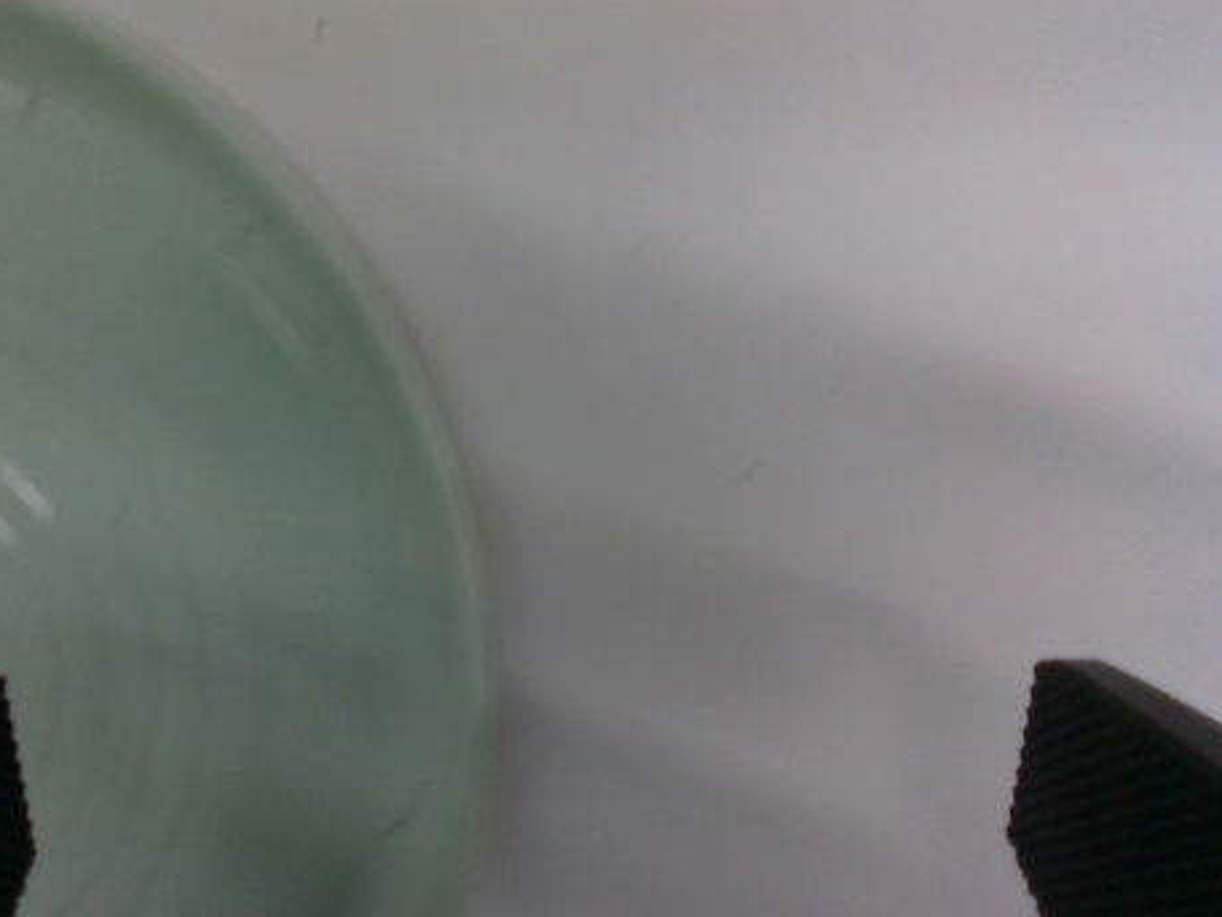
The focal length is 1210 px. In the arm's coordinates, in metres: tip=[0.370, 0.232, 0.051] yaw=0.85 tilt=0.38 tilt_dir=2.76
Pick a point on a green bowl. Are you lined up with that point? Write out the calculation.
Green bowl: pixel (154, 408)
Spot straight below the gripper: (565, 685)
Error right in the image ~ -0.056 m
Error up in the image ~ 0.037 m
Image right, in the arm's axes = (cos(yaw), sin(yaw)) = (cos(0.85), sin(0.85)) = (0.660, 0.751)
Image up, in the arm's axes = (-sin(yaw), cos(yaw)) = (-0.751, 0.660)
Move = error right * image right + error up * image up = -0.056 * (0.660, 0.751) + 0.037 * (-0.751, 0.660) = (-0.065, -0.018) m
New position = tip + move = (0.370, 0.232) + (-0.065, -0.018) = (0.305, 0.214) m
Distance to move = sqrt((-0.065)**2 + (-0.018)**2) = 0.067 m
Lined up (within 0.02 m)? 0.067 >= 0.02, so no
